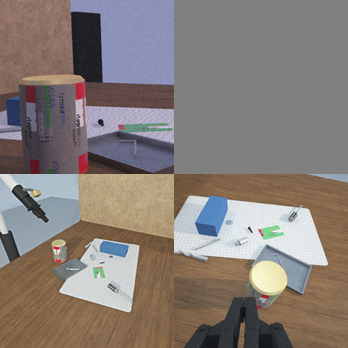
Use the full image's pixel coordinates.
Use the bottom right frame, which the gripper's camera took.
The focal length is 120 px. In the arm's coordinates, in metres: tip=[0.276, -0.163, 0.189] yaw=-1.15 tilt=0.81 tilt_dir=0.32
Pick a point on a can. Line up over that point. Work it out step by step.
Can: pixel (266, 282)
Spot straight below the gripper: (241, 326)
Error right in the picture ≈ 0.042 m
Error up in the picture ≈ 0.060 m
Picture right, in the arm's axes = (cos(yaw), sin(yaw)) = (cos(-1.15), sin(-1.15)) = (0.408, -0.913)
Picture up, in the arm's axes = (-sin(yaw), cos(yaw)) = (0.913, 0.408)
Move = error right * picture right + error up * picture up = 0.042 * (0.408, -0.913) + 0.060 * (0.913, 0.408) = (0.072, -0.014) m
Goal = tip + move = (0.276, -0.163) + (0.072, -0.014) = (0.348, -0.177) m
Length of the move = sqrt(0.072^2 + (-0.014)^2) = 0.073 m
Lined up already (within 0.02 m)? 0.073 >= 0.02, so no
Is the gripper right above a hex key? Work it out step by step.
Hex key: pixel (279, 259)
Spot straight below the gripper: (241, 326)
Error right in the picture ≈ 0.114 m
Error up in the picture ≈ 0.183 m
Picture right, in the arm's axes = (cos(yaw), sin(yaw)) = (cos(-1.15), sin(-1.15)) = (0.408, -0.913)
Picture up, in the arm's axes = (-sin(yaw), cos(yaw)) = (0.913, 0.408)
Move = error right * picture right + error up * picture up = 0.114 * (0.408, -0.913) + 0.183 * (0.913, 0.408) = (0.214, -0.029) m
Goal = tip + move = (0.276, -0.163) + (0.214, -0.029) = (0.490, -0.192) m
Length of the move = sqrt(0.214^2 + (-0.029)^2) = 0.216 m
Lined up (within 0.02 m)? 0.216 >= 0.02, so no
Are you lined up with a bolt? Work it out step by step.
Bolt: pixel (250, 229)
Spot straight below the gripper: (241, 326)
Error right in the picture ≈ 0.023 m
Error up in the picture ≈ 0.308 m
Picture right, in the arm's axes = (cos(yaw), sin(yaw)) = (cos(-1.15), sin(-1.15)) = (0.408, -0.913)
Picture up, in the arm's axes = (-sin(yaw), cos(yaw)) = (0.913, 0.408)
Move = error right * picture right + error up * picture up = 0.023 * (0.408, -0.913) + 0.308 * (0.913, 0.408) = (0.291, 0.105) m
Goal = tip + move = (0.276, -0.163) + (0.291, 0.105) = (0.567, -0.058) m
Length of the move = sqrt(0.291^2 + 0.105^2) = 0.309 m
Lined up (within 0.02 m)? 0.309 >= 0.02, so no
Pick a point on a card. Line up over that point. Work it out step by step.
Card: pixel (270, 232)
Spot straight below the gripper: (241, 326)
Error right in the picture ≈ 0.100 m
Error up in the picture ≈ 0.306 m
Picture right, in the arm's axes = (cos(yaw), sin(yaw)) = (cos(-1.15), sin(-1.15)) = (0.408, -0.913)
Picture up, in the arm's axes = (-sin(yaw), cos(yaw)) = (0.913, 0.408)
Move = error right * picture right + error up * picture up = 0.100 * (0.408, -0.913) + 0.306 * (0.913, 0.408) = (0.320, 0.034) m
Goal = tip + move = (0.276, -0.163) + (0.320, 0.034) = (0.596, -0.129) m
Length of the move = sqrt(0.320^2 + 0.034^2) = 0.322 m
Lined up already (within 0.02 m)? 0.322 >= 0.02, so no
